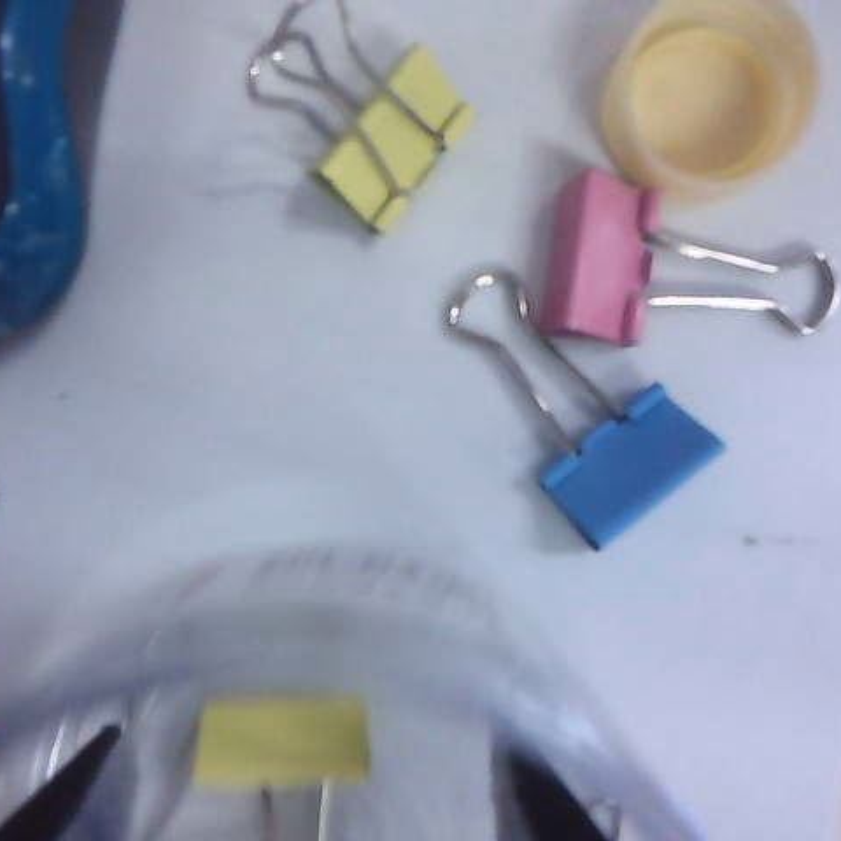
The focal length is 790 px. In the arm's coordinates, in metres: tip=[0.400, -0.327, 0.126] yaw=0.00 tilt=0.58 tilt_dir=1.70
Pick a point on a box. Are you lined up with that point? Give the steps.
Box: pixel (339, 605)
Where the gripper would land: (349, 663)
Offset right in the picture ≈ -0.002 m
Offset up in the picture ≈ 0.010 m
Picture right, in the arm's axes = (cos(yaw), sin(yaw)) = (cos(0.00), sin(0.00)) = (1.000, 0.000)
Picture up, in the arm's axes = (-sin(yaw), cos(yaw)) = (0.000, 1.000)
Move = offset right × picture right + offset up × picture up = -0.002 × (1.000, 0.000) + 0.010 × (0.000, 1.000) = (-0.002, 0.010) m
New position = tip + move = (0.400, -0.327) + (-0.002, 0.010) = (0.398, -0.317) m
Length of the move = √((-0.002)² + 0.010²) = 0.010 m
Lined up (within 0.02 m)? 0.010 < 0.02, so yes
